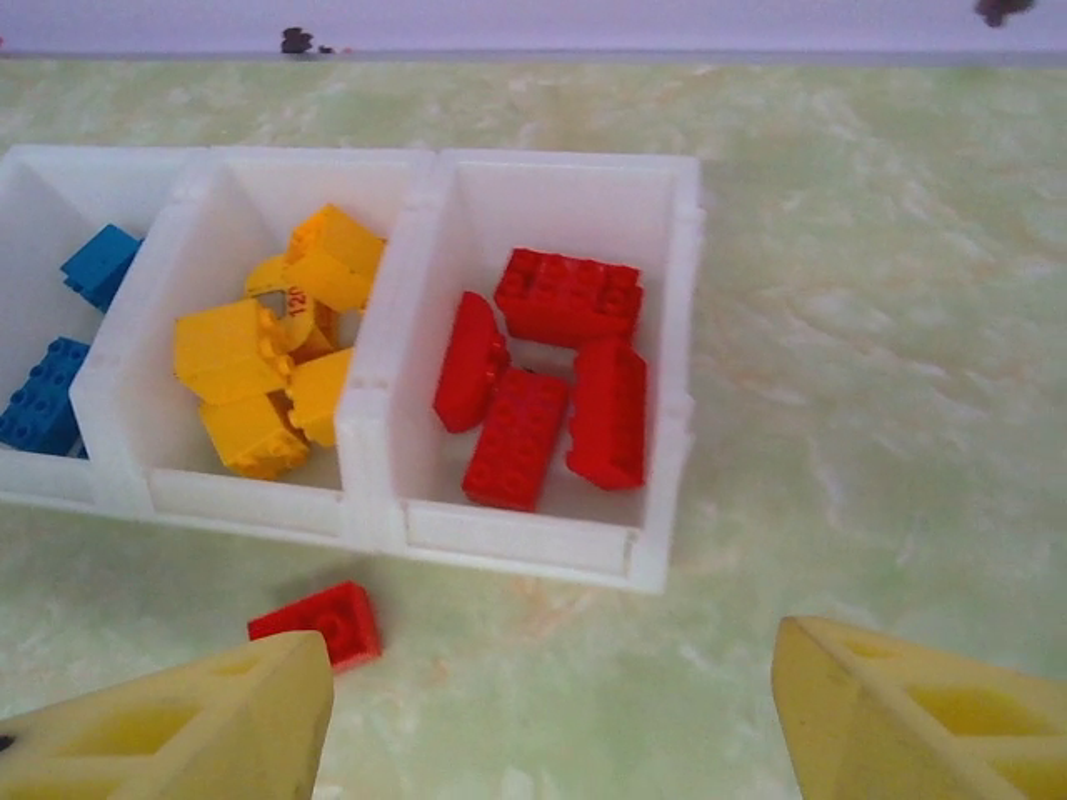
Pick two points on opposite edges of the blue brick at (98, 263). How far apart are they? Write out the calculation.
Actual size: about 4.3 cm
Endpoints: (80, 293), (121, 229)
Size in pixels = sqrt((121 - 80)^2 + (293 - 229)^2) = 76 px
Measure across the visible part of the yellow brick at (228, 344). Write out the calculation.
Actual size: about 4.2 cm
Endpoints: (219, 307), (241, 396)
Size in pixels = sqrt((241 - 219)^2 + (396 - 307)^2) = 92 px
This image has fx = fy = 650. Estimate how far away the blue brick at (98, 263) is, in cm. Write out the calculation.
Distance = focal length * actual size / size in pixels = 650 * 4.3 / 76 = 36.8 cm
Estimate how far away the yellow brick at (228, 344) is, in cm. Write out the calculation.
Distance = focal length * actual size / size in pixels = 650 * 4.2 / 92 = 29.7 cm
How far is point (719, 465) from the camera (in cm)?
30.4
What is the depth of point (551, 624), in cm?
28.2
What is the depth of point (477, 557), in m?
0.265
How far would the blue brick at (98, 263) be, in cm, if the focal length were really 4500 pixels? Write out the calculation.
Distance = focal length * actual size / size in pixels = 4500 * 4.3 / 76 = 254.6 cm
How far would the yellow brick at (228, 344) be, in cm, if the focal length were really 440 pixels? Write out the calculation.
Distance = focal length * actual size / size in pixels = 440 * 4.2 / 92 = 20.1 cm
